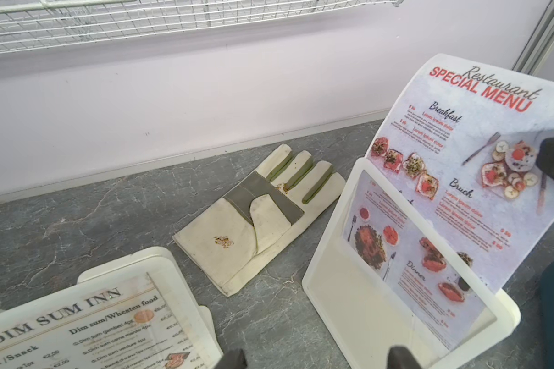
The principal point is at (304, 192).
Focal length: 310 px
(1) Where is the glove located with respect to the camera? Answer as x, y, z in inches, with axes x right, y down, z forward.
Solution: (-3.0, 1.4, 19.1)
